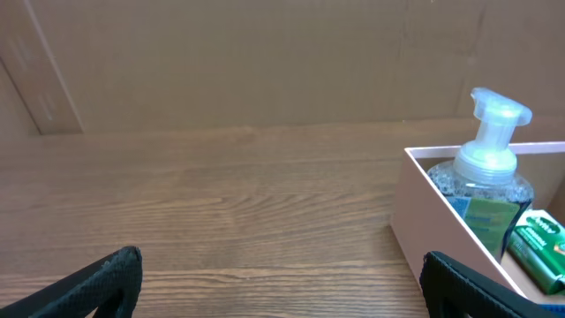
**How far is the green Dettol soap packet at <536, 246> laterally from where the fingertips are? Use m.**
0.242 to the right

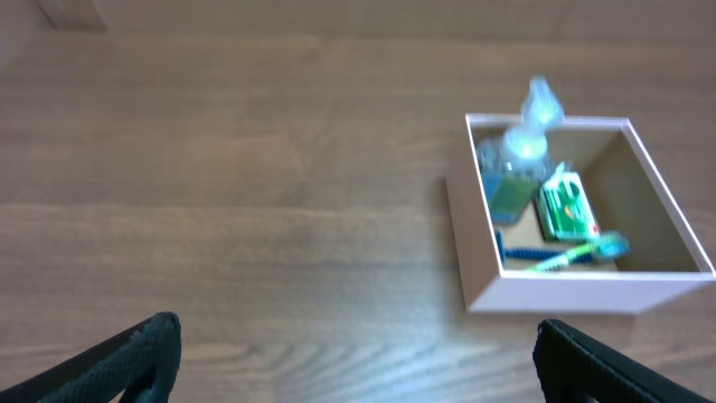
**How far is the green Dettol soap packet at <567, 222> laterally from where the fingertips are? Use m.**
0.239 to the right

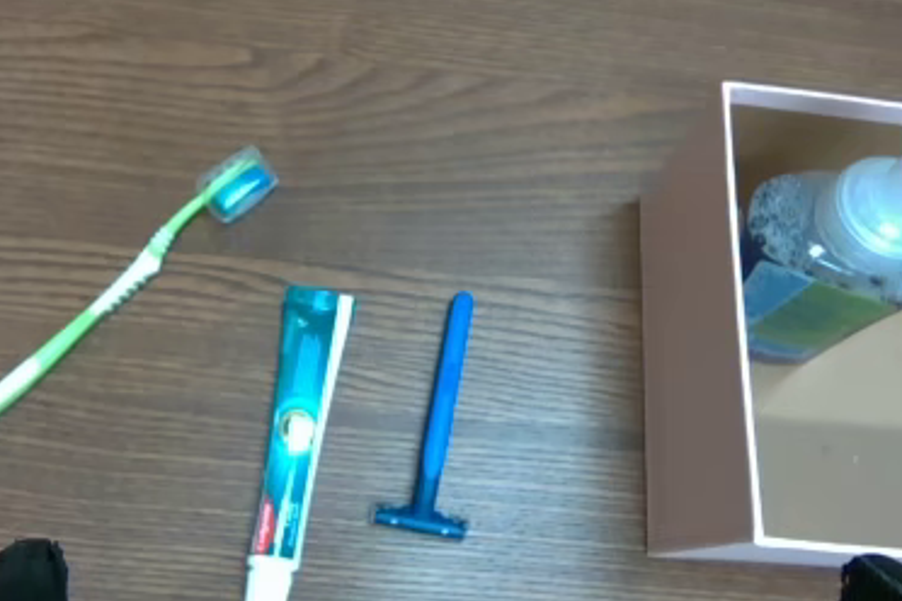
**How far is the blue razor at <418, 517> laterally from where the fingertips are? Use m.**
0.016 to the left

